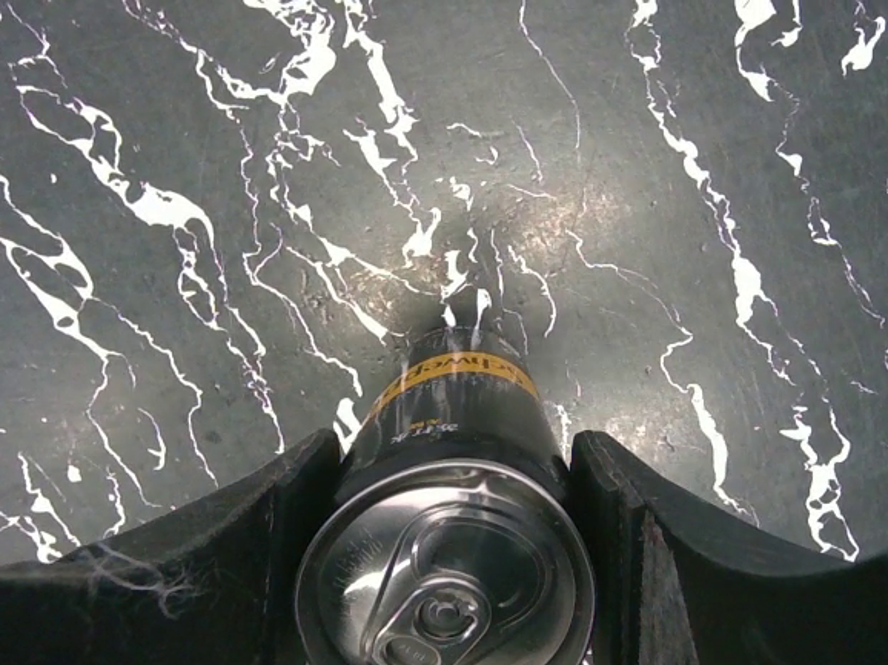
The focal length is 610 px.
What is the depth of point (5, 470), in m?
0.257
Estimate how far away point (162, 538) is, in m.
0.080
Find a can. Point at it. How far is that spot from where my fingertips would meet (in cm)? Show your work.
Where the fingertips would meet: pixel (459, 442), depth ≈ 14.9 cm
Can: pixel (446, 599), depth ≈ 10.3 cm
Ahead = object depth - fingertip depth = 10.3 - 14.9 = -4.6 cm
Right of the fingertips ≈ 0.0 cm
Down from the fingertips ≈ 2.2 cm
Straight-line distance = √(ahead² + right² + down²) = √((-4.6)² + 0.0² + 2.2²) = 5.1 cm
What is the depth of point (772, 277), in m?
0.253
